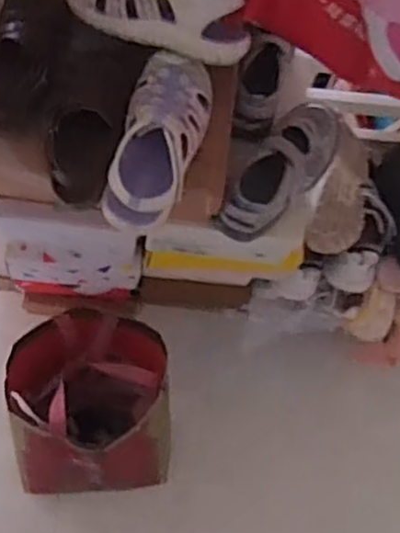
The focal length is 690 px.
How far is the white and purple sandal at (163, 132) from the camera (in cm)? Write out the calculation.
Edge pixels: (187, 57), (130, 229)
Real size: about 19.3 cm
Size in pixels = sqrt((187 - 130)^2 + (229 - 57)^2) = 181 px
Depth = focal length * real size / size in pixels = 690 * 19.3 / 181 = 73.6 cm
